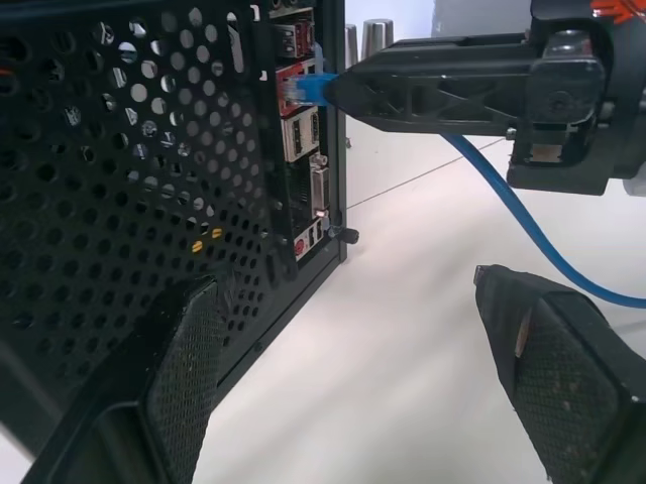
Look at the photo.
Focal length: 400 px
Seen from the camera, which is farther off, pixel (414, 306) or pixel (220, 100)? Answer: pixel (414, 306)
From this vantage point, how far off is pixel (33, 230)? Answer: 9.6 cm
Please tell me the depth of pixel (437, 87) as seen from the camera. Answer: 12.3 cm
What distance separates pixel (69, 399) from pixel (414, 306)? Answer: 17.6 cm
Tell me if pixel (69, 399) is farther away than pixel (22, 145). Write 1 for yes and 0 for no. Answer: 1
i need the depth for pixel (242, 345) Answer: 19.3 cm
